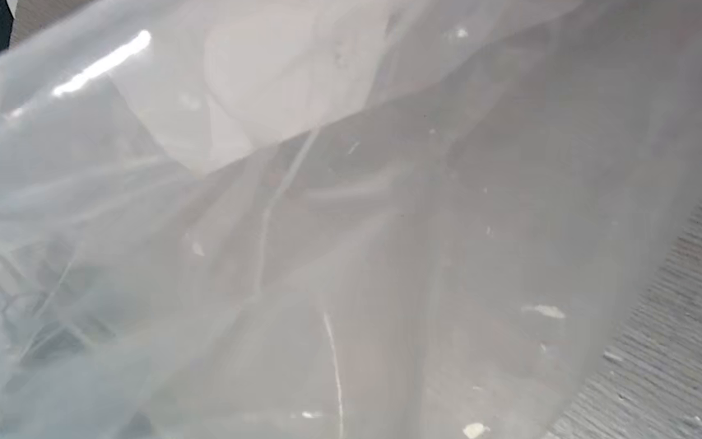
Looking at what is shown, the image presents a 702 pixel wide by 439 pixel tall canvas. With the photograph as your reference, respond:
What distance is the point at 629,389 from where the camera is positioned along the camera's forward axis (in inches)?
9.88

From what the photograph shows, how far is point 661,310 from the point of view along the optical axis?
0.805ft

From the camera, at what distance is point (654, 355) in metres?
0.247

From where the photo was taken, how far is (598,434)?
25.7 cm
